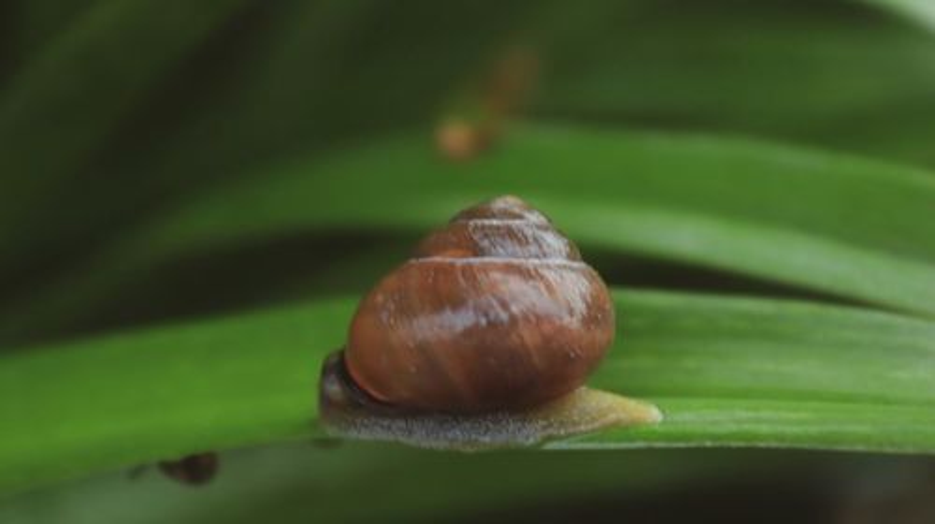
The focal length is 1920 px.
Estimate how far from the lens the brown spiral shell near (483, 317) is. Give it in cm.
13.7 cm
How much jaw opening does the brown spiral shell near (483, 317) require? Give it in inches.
0.8 in
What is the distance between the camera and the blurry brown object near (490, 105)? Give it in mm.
183 mm
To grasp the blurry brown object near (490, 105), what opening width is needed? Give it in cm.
0.4 cm
